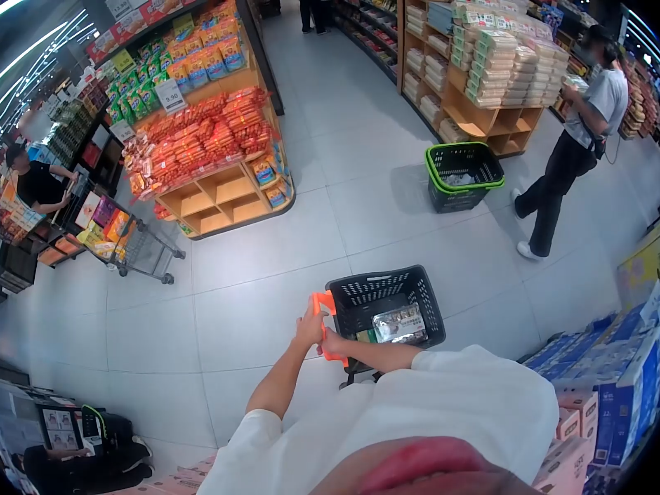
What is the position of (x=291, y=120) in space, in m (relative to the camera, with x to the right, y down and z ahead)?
(-0.363, -1.241, 2.265)

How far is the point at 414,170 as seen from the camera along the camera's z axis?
195.6 centimetres

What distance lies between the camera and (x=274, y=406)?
422mm

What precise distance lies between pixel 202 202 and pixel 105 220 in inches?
32.63

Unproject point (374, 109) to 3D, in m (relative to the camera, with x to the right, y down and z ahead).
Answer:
(0.453, -1.325, 2.185)

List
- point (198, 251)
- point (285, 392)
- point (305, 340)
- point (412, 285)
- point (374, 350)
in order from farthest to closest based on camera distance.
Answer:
point (198, 251) > point (412, 285) > point (305, 340) > point (374, 350) > point (285, 392)

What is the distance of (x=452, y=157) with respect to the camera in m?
1.528

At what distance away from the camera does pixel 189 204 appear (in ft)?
4.916

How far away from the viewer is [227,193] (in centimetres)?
157.0

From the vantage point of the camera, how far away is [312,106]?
227.0 centimetres

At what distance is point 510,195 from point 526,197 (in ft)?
0.582

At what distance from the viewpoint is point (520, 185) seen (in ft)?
5.452

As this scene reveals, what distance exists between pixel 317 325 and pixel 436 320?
633 mm

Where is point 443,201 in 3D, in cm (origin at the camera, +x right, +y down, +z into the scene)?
(74.7, -29.1, 154.7)

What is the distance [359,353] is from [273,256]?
1.251m

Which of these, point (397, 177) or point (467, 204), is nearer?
point (467, 204)

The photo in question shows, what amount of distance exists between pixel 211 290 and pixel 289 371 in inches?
55.66

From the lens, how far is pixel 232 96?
1.103 m

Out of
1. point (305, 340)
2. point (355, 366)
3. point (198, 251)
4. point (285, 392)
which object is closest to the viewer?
point (285, 392)

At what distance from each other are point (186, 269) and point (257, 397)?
5.458 ft

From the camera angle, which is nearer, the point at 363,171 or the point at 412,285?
the point at 412,285

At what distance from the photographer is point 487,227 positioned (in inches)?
63.43
